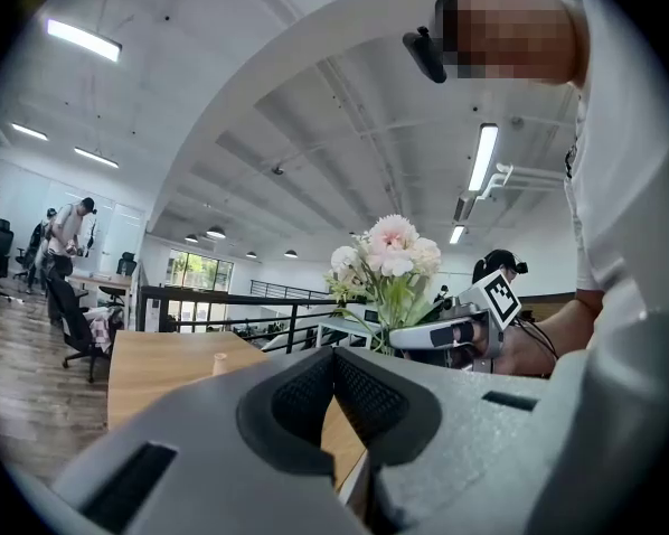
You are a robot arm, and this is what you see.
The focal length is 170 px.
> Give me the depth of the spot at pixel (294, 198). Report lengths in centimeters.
Around 453.3 cm.
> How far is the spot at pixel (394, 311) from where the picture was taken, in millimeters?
It's about 197 mm away.
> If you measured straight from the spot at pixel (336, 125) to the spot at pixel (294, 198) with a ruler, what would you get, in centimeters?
It comes to 264.2 cm.
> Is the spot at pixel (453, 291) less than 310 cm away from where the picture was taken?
nope
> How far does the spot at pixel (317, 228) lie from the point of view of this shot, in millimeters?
The spot at pixel (317, 228) sits about 6753 mm away.
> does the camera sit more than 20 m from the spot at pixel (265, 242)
nope
